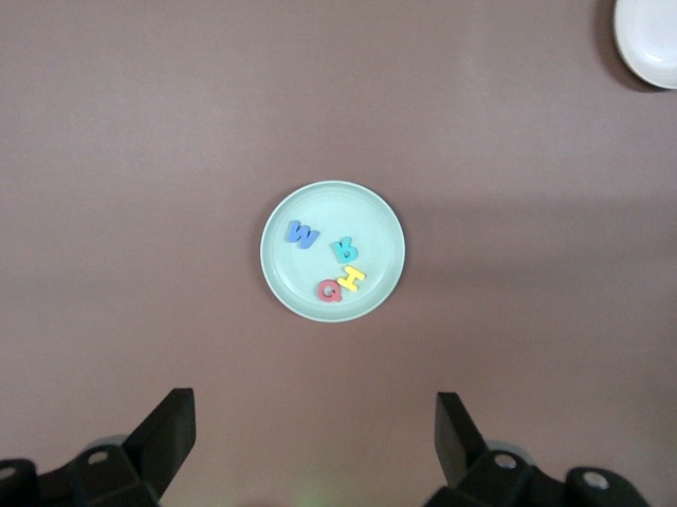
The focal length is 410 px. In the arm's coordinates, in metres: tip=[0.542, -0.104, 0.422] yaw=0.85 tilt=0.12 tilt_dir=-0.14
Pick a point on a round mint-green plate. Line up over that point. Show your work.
Round mint-green plate: pixel (342, 210)
Where the gripper would land: (313, 245)
Gap right in the image ~ 0.041 m
Gap up in the image ~ 0.048 m
Image right, in the arm's axes = (cos(yaw), sin(yaw)) = (cos(0.85), sin(0.85)) = (0.660, 0.751)
Image up, in the arm's axes = (-sin(yaw), cos(yaw)) = (-0.751, 0.660)
Move = gap right * image right + gap up * image up = 0.041 * (0.660, 0.751) + 0.048 * (-0.751, 0.660) = (-0.009, 0.062) m
Goal = tip + move = (0.542, -0.104) + (-0.009, 0.062) = (0.533, -0.042) m
Distance to move = sqrt((-0.009)**2 + 0.062**2) = 0.063 m
Lined up before moving (within 0.02 m)? 0.063 >= 0.02, so no
